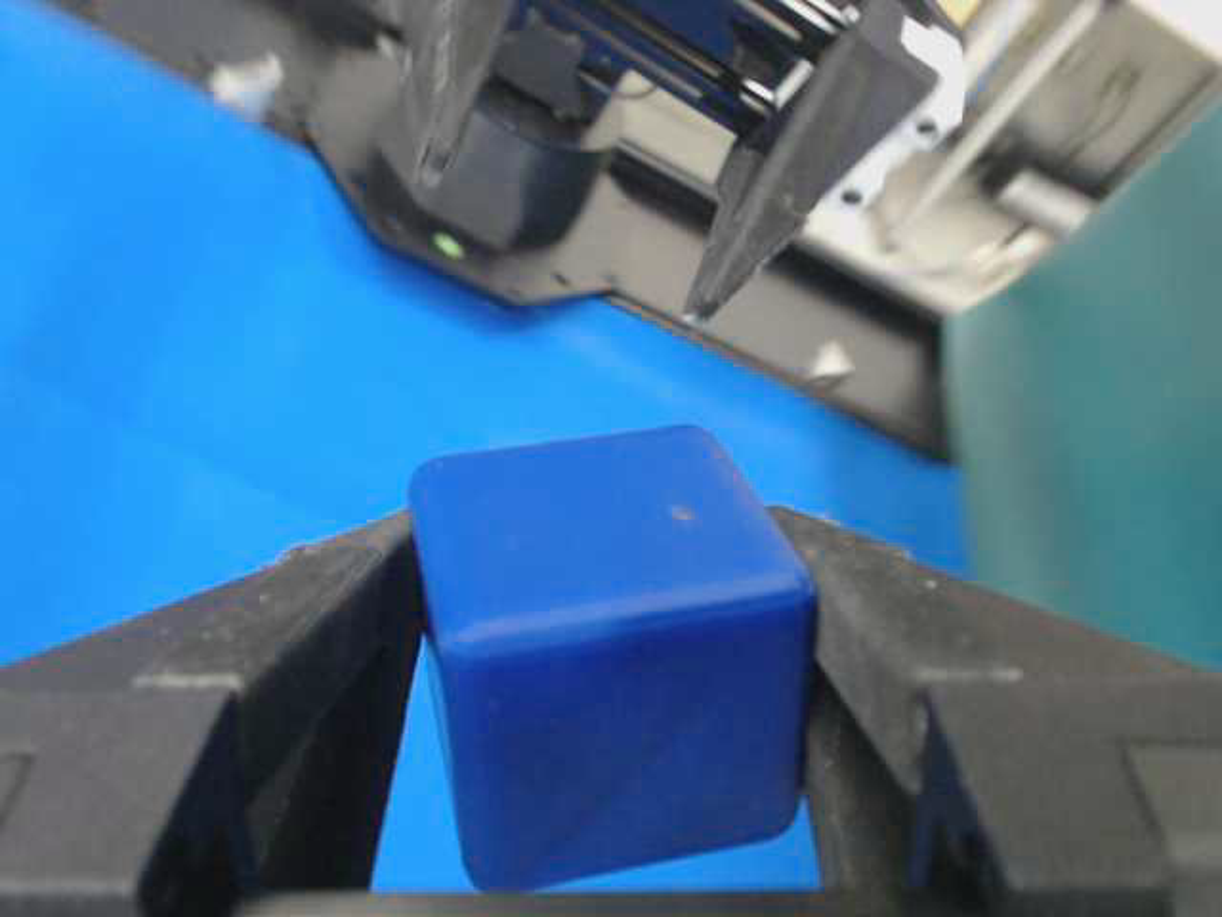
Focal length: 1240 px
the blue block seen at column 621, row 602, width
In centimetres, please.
roughly 3.6 centimetres

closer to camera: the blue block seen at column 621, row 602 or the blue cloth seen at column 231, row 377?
The blue block, by the look of it.

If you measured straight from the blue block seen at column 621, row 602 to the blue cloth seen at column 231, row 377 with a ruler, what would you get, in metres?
The distance is about 0.492 metres.

